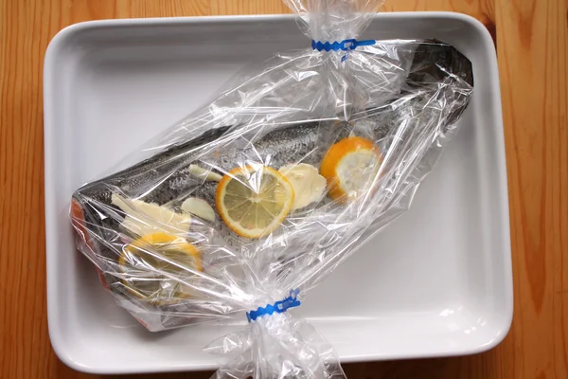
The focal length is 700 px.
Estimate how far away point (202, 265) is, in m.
0.52
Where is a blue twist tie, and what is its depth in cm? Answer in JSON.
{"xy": [341, 45], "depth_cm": 53.9}
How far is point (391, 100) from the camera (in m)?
0.55
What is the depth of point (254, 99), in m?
0.55
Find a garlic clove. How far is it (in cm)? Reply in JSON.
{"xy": [199, 208], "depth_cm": 51.9}
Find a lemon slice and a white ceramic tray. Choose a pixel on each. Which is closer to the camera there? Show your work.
Lemon slice: at (159, 267), depth ~ 51.7 cm
White ceramic tray: at (377, 285), depth ~ 58.2 cm
Compare the depths: 51.7 < 58.2
Answer: lemon slice
